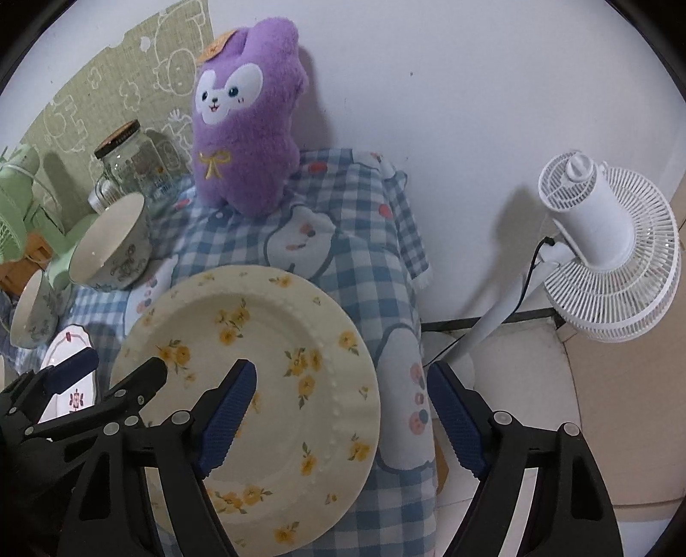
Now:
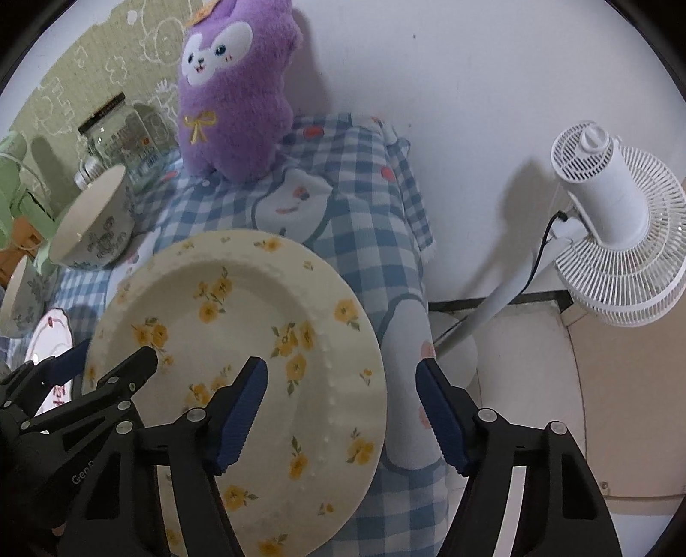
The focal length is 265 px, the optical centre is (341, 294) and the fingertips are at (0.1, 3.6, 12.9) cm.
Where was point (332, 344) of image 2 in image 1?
[336, 366]
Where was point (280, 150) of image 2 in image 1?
[287, 185]
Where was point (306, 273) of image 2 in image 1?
[315, 307]
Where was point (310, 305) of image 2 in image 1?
[318, 334]
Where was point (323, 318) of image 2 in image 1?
[329, 346]
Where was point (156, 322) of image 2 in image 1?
[179, 344]
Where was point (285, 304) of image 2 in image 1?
[296, 333]
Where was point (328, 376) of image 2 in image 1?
[332, 392]
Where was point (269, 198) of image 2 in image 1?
[279, 233]
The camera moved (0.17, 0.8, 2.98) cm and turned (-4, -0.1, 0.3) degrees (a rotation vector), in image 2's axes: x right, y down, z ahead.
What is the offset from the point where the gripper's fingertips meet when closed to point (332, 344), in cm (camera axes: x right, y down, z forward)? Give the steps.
Same point in image 1: (336, 366)
Lens distortion: small
Corrected for the turn = (336, 366) rotated by (4, 0.1, -0.3) degrees = (337, 346)
Parallax in x = 337 - 332 = 5 px, too small to triangulate
Depth: about 12.1 cm
Right of the camera = (x - centre x) * depth / focal length = (332 - 341) * 12.1 / 265 = -0.4 cm
Down from the camera = (y - centre y) * depth / focal length = (344 - 294) * 12.1 / 265 = 2.3 cm
From the fingertips = (right, down, depth) - fingertips = (-0.4, 2.3, 12.1) - (0.1, 3.6, 12.9) = (-0.5, -1.3, -0.8) cm
Would closing now pinch that exact spot? maybe
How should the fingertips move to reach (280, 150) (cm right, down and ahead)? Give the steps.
Same point in image 1: (287, 185)
Lens distortion: too large to triangulate
Depth: about 24.6 cm
Right of the camera: about -6.5 cm
Down from the camera: about -15.3 cm
From the fingertips = (right, down, depth) - fingertips = (-6.5, -15.3, 24.6) - (0.1, 3.6, 12.9) = (-6.6, -18.9, 11.7) cm
Would closing now pinch that exact spot? no
